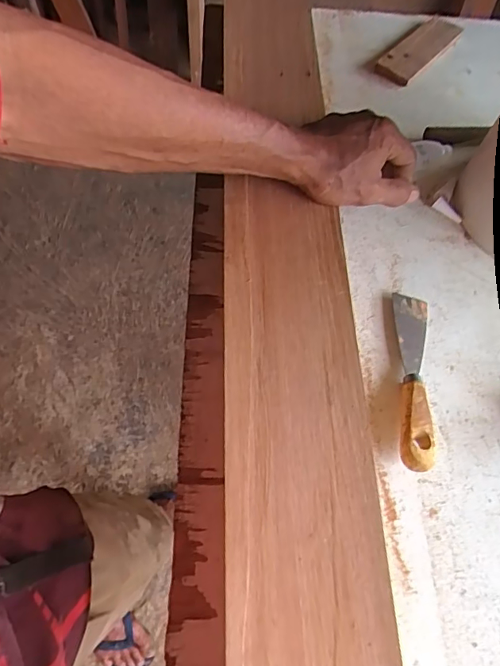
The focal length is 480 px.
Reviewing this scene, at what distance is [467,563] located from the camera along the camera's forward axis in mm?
362

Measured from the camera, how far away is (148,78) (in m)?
0.310

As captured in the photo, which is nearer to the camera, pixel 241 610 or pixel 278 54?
pixel 241 610

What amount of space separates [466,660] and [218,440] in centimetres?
23.3

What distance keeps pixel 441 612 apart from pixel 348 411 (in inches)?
6.27

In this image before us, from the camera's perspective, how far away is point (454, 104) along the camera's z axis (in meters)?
0.600

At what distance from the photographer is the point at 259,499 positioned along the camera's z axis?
0.323 meters

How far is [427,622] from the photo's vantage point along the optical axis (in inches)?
13.55

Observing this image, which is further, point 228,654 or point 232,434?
point 232,434

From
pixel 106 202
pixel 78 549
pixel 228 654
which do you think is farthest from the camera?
pixel 106 202

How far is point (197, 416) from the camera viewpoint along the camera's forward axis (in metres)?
0.399

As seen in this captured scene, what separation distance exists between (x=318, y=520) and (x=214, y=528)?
8.9cm

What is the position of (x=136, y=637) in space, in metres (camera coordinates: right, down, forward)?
(-0.246, 0.664, 1.048)

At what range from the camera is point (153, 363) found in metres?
1.343

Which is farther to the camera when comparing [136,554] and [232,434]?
[136,554]

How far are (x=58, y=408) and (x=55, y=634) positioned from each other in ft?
3.011

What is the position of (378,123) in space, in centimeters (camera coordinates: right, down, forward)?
(11.4, -18.5, 42.5)

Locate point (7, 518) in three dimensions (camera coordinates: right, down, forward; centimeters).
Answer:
(-21.3, 16.3, 42.4)

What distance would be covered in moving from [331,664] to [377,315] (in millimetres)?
285

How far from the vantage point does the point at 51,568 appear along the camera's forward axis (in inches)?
17.07

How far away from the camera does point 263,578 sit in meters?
0.301

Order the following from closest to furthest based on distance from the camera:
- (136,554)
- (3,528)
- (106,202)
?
(3,528) < (136,554) < (106,202)

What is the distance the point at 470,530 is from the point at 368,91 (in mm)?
523
